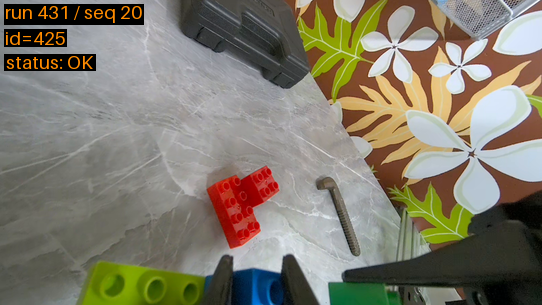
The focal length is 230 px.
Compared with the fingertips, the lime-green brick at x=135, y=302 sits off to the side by 4.2 centimeters left.
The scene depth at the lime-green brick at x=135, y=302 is 8.0 centimeters.
